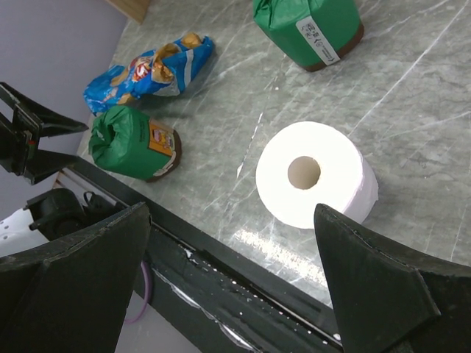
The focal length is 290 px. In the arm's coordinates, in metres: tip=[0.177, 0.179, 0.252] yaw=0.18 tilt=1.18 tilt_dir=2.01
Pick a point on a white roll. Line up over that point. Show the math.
White roll: at (311, 165)
Spot straight below the gripper: (350, 229)
Offset right in the image: about -0.010 m
Offset up in the image: about 0.061 m
Image right, in the arm's axes = (cos(yaw), sin(yaw)) = (cos(0.18), sin(0.18)) = (0.984, 0.179)
Image up, in the arm's axes = (-sin(yaw), cos(yaw)) = (-0.179, 0.984)
Move = offset right * image right + offset up * image up = -0.010 * (0.984, 0.179) + 0.061 * (-0.179, 0.984) = (-0.021, 0.058) m
Target = tip + move = (0.177, 0.179) + (-0.021, 0.058) = (0.156, 0.237) m
Length of the move = sqrt((-0.021)^2 + 0.058^2) = 0.062 m
Lined up before the move (within 0.02 m)? 0.062 >= 0.02, so no
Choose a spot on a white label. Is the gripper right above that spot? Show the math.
White label: at (307, 27)
Spot straight below the gripper: (350, 229)
Offset right in the image: about -0.006 m
Offset up in the image: about 0.226 m
Image right, in the arm's axes = (cos(yaw), sin(yaw)) = (cos(0.18), sin(0.18)) = (0.984, 0.179)
Image up, in the arm's axes = (-sin(yaw), cos(yaw)) = (-0.179, 0.984)
Move = offset right * image right + offset up * image up = -0.006 * (0.984, 0.179) + 0.226 * (-0.179, 0.984) = (-0.046, 0.221) m
Target = tip + move = (0.177, 0.179) + (-0.046, 0.221) = (0.131, 0.400) m
Length of the move = sqrt((-0.046)^2 + 0.221^2) = 0.226 m
Lined up (within 0.02 m)? 0.226 >= 0.02, so no
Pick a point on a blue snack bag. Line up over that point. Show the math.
Blue snack bag: at (164, 71)
Spot straight below the gripper: (350, 229)
Offset right in the image: about -0.232 m
Offset up in the image: about 0.243 m
Image right, in the arm's axes = (cos(yaw), sin(yaw)) = (cos(0.18), sin(0.18)) = (0.984, 0.179)
Image up, in the arm's axes = (-sin(yaw), cos(yaw)) = (-0.179, 0.984)
Move = offset right * image right + offset up * image up = -0.232 * (0.984, 0.179) + 0.243 * (-0.179, 0.984) = (-0.272, 0.198) m
Target = tip + move = (0.177, 0.179) + (-0.272, 0.198) = (-0.095, 0.377) m
Length of the move = sqrt((-0.272)^2 + 0.198^2) = 0.336 m
Lined up before the move (within 0.02 m)? 0.336 >= 0.02, so no
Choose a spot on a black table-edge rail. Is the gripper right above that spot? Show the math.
Black table-edge rail: at (241, 297)
Spot straight below the gripper: (350, 229)
Offset right in the image: about -0.158 m
Offset up in the image: about -0.091 m
Image right, in the arm's axes = (cos(yaw), sin(yaw)) = (cos(0.18), sin(0.18)) = (0.984, 0.179)
Image up, in the arm's axes = (-sin(yaw), cos(yaw)) = (-0.179, 0.984)
Move = offset right * image right + offset up * image up = -0.158 * (0.984, 0.179) + (-0.091) * (-0.179, 0.984) = (-0.139, -0.118) m
Target = tip + move = (0.177, 0.179) + (-0.139, -0.118) = (0.038, 0.061) m
Length of the move = sqrt((-0.139)^2 + (-0.118)^2) = 0.182 m
Lined up (within 0.02 m)? 0.182 >= 0.02, so no
